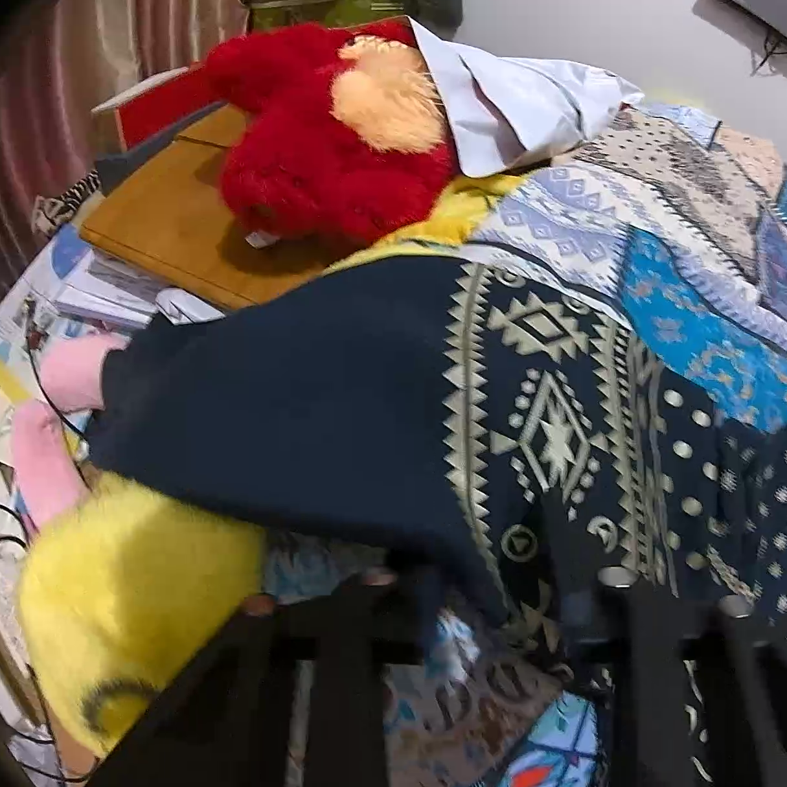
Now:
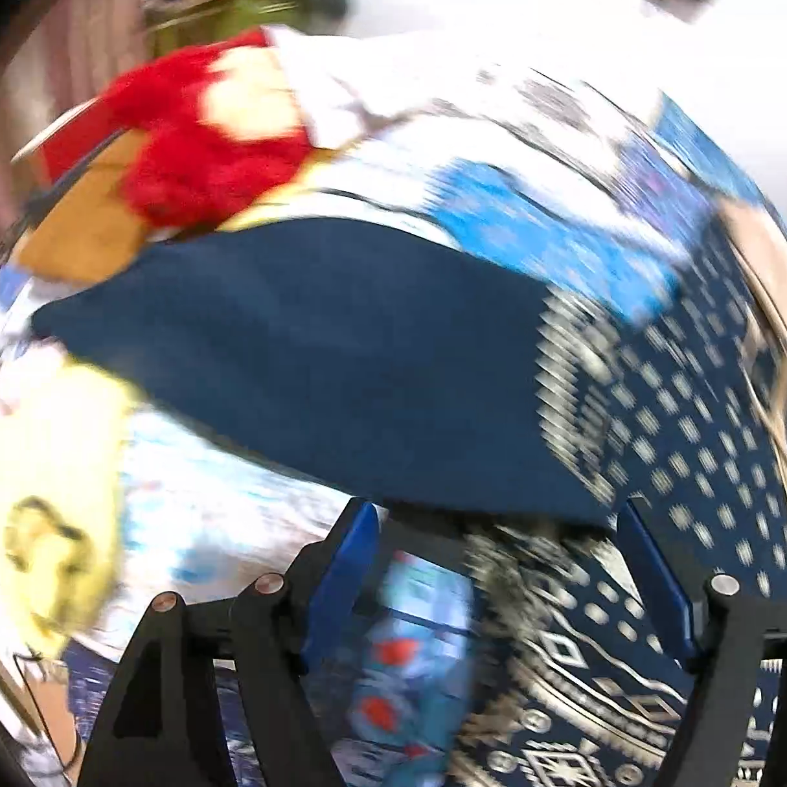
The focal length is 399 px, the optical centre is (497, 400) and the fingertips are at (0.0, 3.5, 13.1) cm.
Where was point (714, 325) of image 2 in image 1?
out of view
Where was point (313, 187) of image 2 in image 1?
[489, 238]
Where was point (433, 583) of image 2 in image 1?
[574, 714]
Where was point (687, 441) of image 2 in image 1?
out of view
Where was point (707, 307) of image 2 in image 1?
out of view
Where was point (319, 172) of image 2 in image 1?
[484, 215]
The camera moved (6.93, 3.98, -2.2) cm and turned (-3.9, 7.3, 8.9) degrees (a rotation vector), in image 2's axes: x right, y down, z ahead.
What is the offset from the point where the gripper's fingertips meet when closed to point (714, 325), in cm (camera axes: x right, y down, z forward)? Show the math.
Match in image 1: out of view, so can't triangulate
Estimated depth ≈ 29.2 cm
Right of the camera ≈ 18.1 cm
Down from the camera ≈ -6.3 cm
From the fingertips = (right, down, depth) - fingertips = (18.1, -6.3, 29.2) - (0.0, 3.5, 13.1) = (18.1, -9.8, 16.1) cm
Between the fingers? no
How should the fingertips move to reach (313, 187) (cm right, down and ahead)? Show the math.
Match in image 1: (489, 238)
Lens distortion: too large to triangulate
Estimated depth ≈ 20.5 cm
Right of the camera ≈ -11.5 cm
Down from the camera ≈ -13.4 cm
From the fingertips = (right, down, depth) - fingertips = (-11.5, -13.4, 20.5) - (0.0, 3.5, 13.1) = (-11.5, -16.9, 7.4) cm
Between the fingers? no
